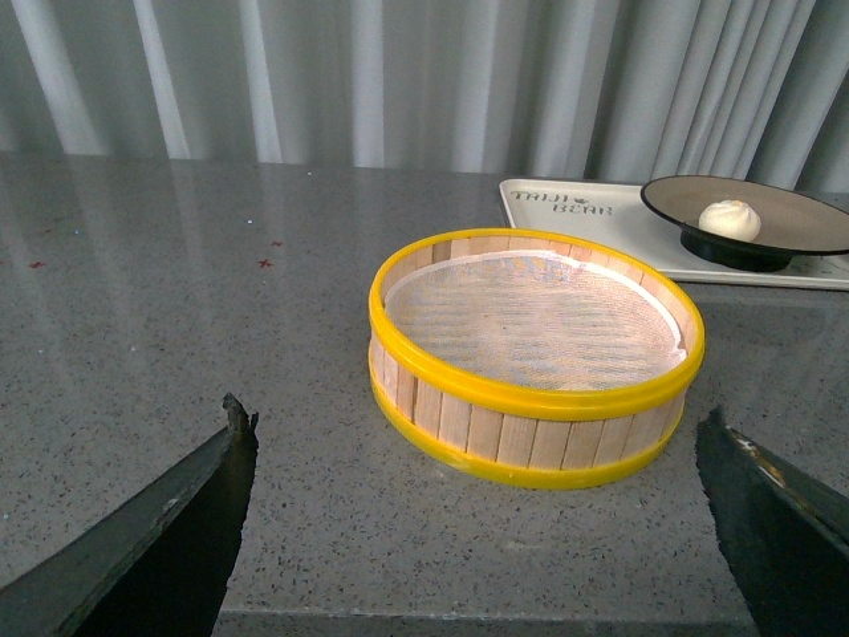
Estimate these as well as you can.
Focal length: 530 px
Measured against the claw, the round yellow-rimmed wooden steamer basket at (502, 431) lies right.
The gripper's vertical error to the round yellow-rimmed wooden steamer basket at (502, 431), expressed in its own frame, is 12.0 cm down.
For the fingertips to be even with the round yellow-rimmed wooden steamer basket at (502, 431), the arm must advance 13.8 cm.
